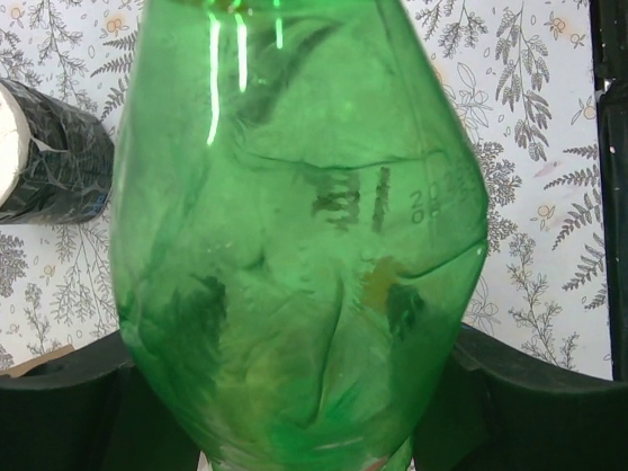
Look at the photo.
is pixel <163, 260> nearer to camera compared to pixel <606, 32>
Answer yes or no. Yes
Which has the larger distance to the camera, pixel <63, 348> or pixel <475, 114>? Pixel <63, 348>
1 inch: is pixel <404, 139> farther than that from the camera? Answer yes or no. Yes
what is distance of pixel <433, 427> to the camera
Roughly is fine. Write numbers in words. Four inches
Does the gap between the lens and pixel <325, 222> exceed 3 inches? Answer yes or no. No
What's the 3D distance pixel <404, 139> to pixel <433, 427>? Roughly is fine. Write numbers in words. Three inches
